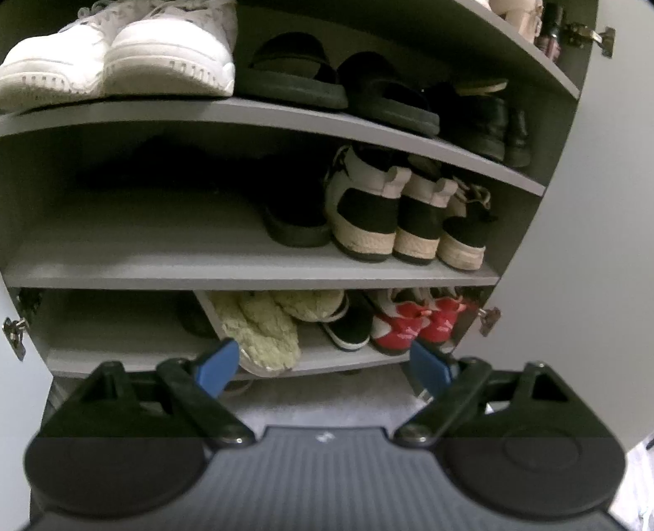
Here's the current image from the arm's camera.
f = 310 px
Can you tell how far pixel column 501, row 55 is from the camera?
31.1 cm
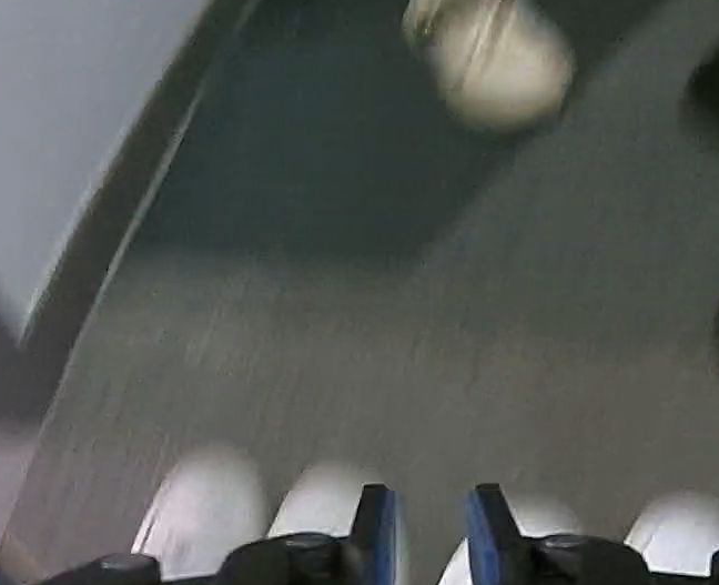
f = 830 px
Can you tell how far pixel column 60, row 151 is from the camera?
72.2 cm
